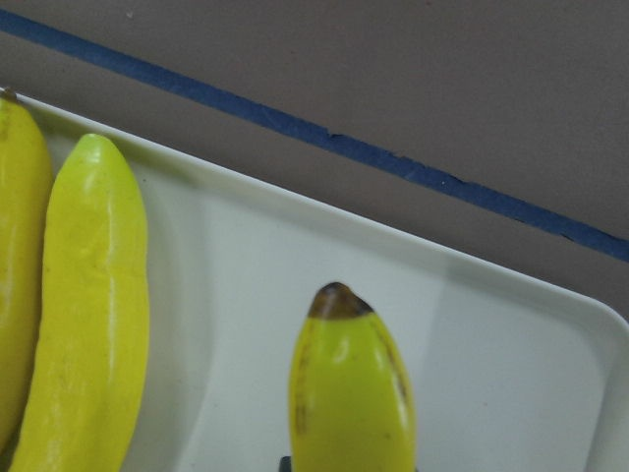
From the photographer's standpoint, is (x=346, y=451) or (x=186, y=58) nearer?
(x=346, y=451)

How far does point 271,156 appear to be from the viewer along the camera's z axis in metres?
0.211

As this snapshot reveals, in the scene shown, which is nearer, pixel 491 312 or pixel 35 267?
pixel 35 267

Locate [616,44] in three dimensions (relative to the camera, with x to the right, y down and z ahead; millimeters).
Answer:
(148, -95, 223)

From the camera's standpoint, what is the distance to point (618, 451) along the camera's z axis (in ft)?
0.641

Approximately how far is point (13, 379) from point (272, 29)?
18.4 centimetres

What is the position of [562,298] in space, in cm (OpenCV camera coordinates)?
(10.9, 2.6, 20.2)

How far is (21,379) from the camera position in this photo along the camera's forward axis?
0.171 metres

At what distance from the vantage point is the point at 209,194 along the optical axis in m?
0.207

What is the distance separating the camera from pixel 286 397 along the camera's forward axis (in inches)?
7.82

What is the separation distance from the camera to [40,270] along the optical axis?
177 millimetres

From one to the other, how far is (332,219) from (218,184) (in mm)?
54

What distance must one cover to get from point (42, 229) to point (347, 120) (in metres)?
0.137

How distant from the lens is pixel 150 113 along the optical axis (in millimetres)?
212

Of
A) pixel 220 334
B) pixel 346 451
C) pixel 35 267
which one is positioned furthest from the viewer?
pixel 220 334

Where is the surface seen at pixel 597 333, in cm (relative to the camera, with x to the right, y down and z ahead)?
(12.5, 4.2, 20.3)

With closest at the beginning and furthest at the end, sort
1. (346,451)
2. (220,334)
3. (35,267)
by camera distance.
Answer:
(346,451)
(35,267)
(220,334)

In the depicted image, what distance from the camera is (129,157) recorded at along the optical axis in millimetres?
206

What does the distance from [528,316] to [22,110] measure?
233mm

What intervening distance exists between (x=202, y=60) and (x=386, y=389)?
0.171 meters

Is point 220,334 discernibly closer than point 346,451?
No

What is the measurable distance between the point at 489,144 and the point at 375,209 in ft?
0.207

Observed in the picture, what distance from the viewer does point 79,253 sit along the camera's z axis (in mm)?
172
